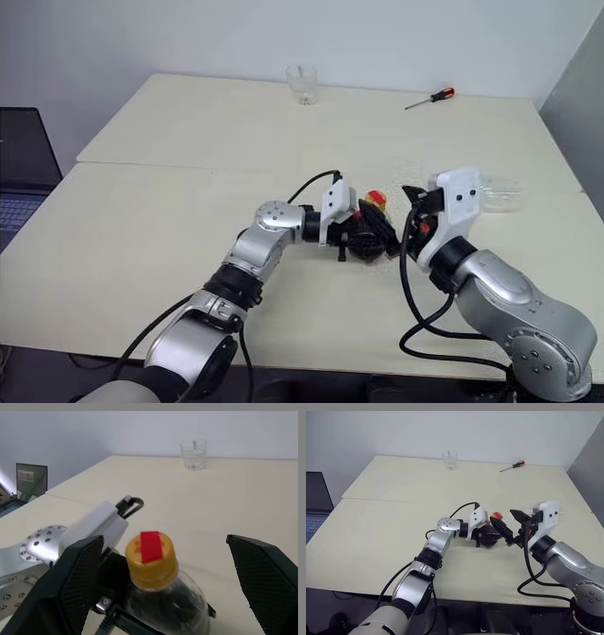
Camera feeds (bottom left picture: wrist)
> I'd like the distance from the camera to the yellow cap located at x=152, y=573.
roughly 100 mm
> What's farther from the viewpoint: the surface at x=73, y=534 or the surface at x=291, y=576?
the surface at x=73, y=534
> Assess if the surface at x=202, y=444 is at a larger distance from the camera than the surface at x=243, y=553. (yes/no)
yes
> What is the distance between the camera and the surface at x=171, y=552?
roughly 103 mm
